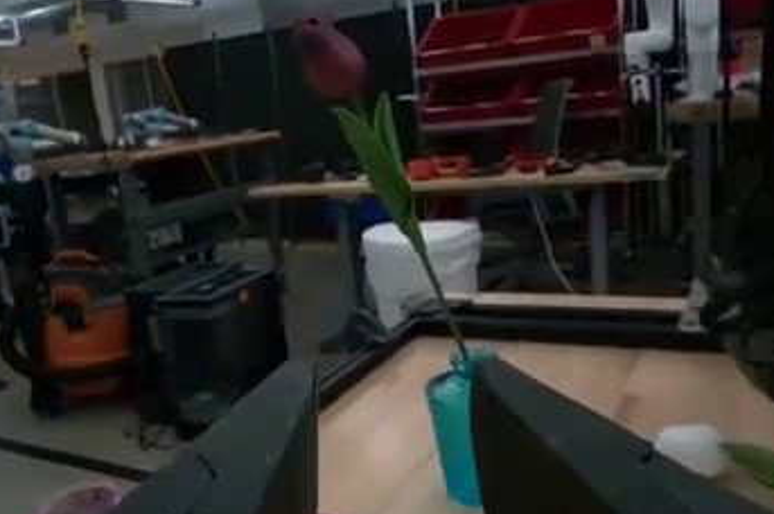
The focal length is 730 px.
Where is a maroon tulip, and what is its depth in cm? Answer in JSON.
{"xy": [330, 57], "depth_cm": 40.0}
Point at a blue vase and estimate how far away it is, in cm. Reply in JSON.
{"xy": [445, 388], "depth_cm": 49.5}
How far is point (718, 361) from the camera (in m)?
0.69
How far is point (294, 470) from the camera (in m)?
0.08
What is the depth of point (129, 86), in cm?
540.9
